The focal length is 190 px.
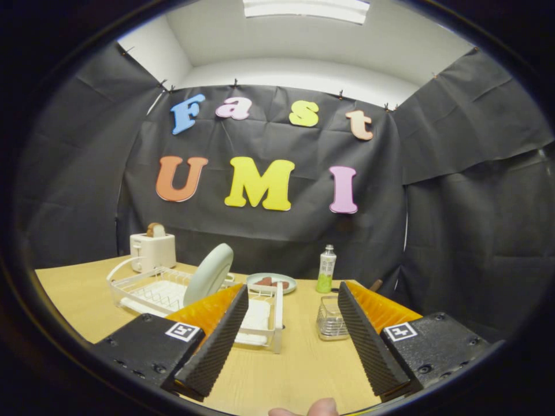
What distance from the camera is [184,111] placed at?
0.972 m

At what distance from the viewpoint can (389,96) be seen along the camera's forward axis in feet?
3.656

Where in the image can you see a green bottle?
(326, 269)

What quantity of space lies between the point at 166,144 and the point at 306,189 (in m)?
0.927

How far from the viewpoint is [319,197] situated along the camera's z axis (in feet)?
3.203

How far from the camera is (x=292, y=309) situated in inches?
17.65

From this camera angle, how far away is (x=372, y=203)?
965 mm

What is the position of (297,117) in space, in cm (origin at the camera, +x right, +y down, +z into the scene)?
(11.2, -66.2, 104.3)

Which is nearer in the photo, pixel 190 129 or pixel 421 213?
pixel 421 213

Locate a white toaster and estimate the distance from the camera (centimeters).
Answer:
(152, 251), 55.6 centimeters

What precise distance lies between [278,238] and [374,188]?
636 mm

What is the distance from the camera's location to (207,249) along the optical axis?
90.8cm

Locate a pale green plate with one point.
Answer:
[209, 273]

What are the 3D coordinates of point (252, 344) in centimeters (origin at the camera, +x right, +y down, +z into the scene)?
(-5.4, 28.4, 24.6)

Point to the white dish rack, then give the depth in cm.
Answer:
(151, 292), 40.0 cm

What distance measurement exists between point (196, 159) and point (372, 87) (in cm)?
158.8

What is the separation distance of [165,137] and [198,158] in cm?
33.6

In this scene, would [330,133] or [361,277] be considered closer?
[361,277]

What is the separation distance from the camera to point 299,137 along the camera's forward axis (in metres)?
1.025

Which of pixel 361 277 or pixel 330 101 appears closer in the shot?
pixel 361 277

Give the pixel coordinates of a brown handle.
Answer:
(374,285)

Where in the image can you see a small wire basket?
(331, 321)

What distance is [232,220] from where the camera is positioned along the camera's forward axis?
3.091 feet
